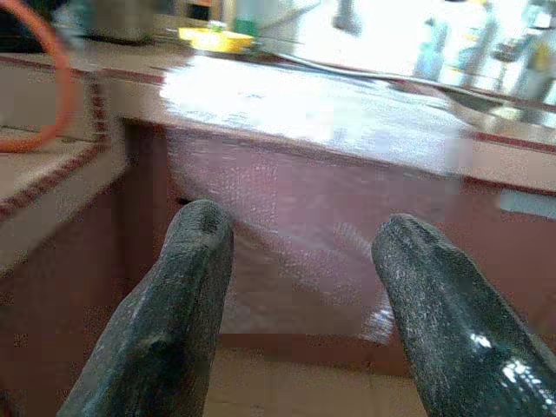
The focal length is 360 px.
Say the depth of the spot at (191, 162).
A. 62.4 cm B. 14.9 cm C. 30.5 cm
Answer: A
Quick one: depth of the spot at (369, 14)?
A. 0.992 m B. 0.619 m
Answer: A
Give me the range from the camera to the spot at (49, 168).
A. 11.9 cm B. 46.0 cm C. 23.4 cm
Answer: B
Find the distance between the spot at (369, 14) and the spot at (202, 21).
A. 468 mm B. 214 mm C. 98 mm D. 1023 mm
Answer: A
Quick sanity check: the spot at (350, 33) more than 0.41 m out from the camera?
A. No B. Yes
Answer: B
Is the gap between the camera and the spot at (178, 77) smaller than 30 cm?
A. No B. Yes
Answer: A
